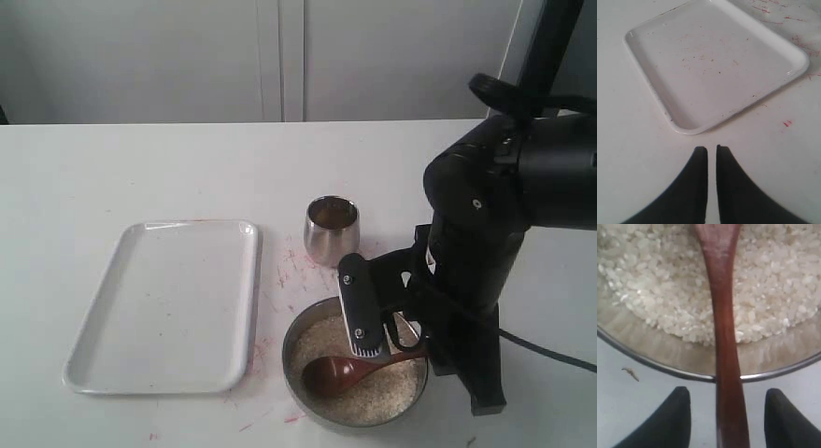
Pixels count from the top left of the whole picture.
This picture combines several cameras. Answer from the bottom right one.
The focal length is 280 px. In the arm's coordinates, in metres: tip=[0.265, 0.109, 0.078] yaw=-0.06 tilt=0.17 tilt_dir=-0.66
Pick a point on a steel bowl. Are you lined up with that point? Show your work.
Steel bowl: pixel (600, 333)
Going straight down, the gripper lands at: (727, 420)
Offset right in the image ~ -0.047 m
Offset up in the image ~ 0.038 m
Image right, in the arm's axes = (cos(yaw), sin(yaw)) = (cos(-0.06), sin(-0.06)) = (0.998, -0.060)
Image up, in the arm's axes = (-sin(yaw), cos(yaw)) = (0.060, 0.998)
Move = offset right * image right + offset up * image up = -0.047 * (0.998, -0.060) + 0.038 * (0.060, 0.998) = (-0.045, 0.041) m
New position = tip + move = (0.265, 0.109) + (-0.045, 0.041) = (0.220, 0.150) m
Distance to move = sqrt((-0.045)**2 + 0.041**2) = 0.061 m
Lined up (within 0.02 m)? 0.061 >= 0.02, so no
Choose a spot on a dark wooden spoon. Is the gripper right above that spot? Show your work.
Dark wooden spoon: pixel (725, 325)
Going straight down, the gripper lands at: (727, 420)
Offset right in the image ~ 0.000 m
Offset up in the image ~ 0.041 m
Image right, in the arm's axes = (cos(yaw), sin(yaw)) = (cos(-0.06), sin(-0.06)) = (0.998, -0.060)
Image up, in the arm's axes = (-sin(yaw), cos(yaw)) = (0.060, 0.998)
Move = offset right * image right + offset up * image up = 0.000 * (0.998, -0.060) + 0.041 * (0.060, 0.998) = (0.002, 0.041) m
New position = tip + move = (0.265, 0.109) + (0.002, 0.041) = (0.267, 0.150) m
Distance to move = sqrt(0.002**2 + 0.041**2) = 0.041 m
Lined up (within 0.02 m)? 0.041 >= 0.02, so no
